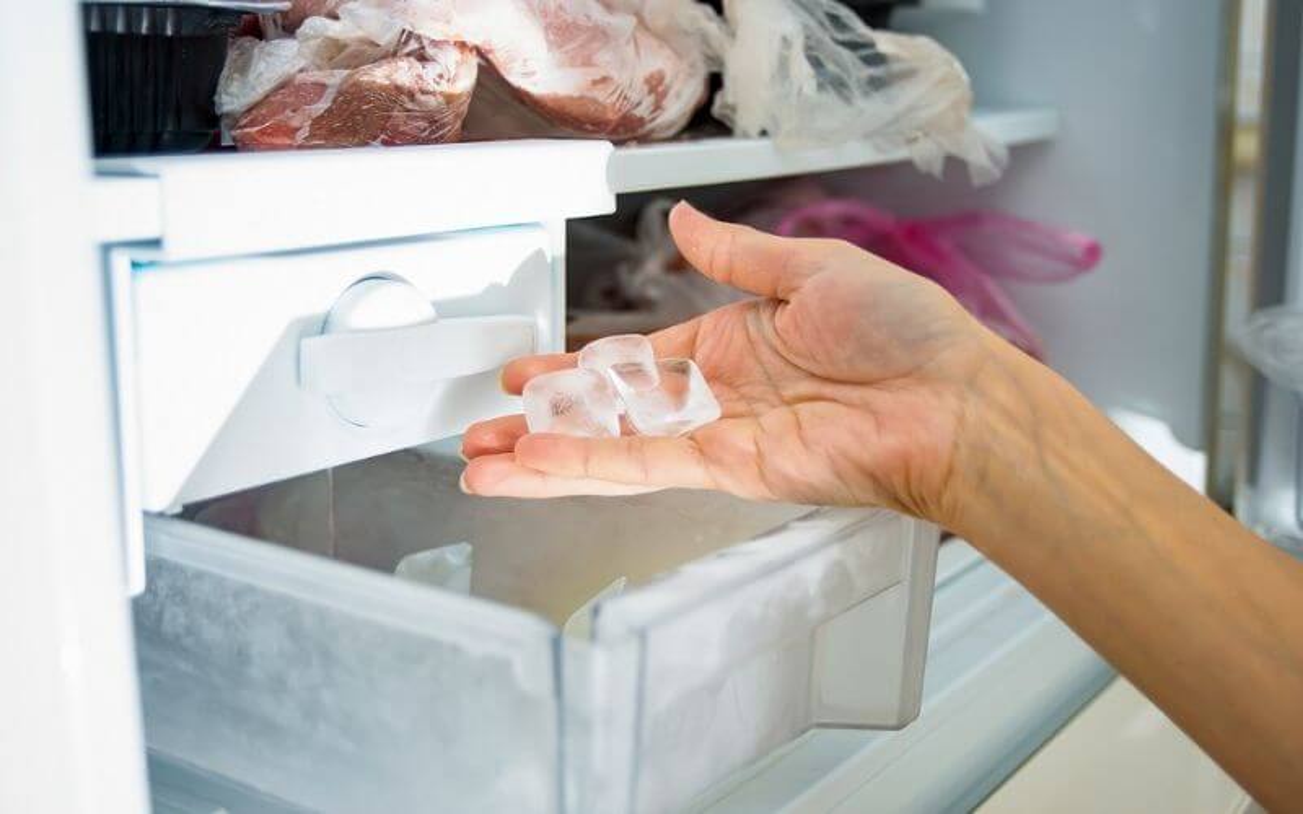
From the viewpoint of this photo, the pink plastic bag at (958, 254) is 36.6 inches away.
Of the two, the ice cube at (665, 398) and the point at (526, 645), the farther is the ice cube at (665, 398).
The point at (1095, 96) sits 36.8 inches from the camera.
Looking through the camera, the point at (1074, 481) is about 23.0 inches away.
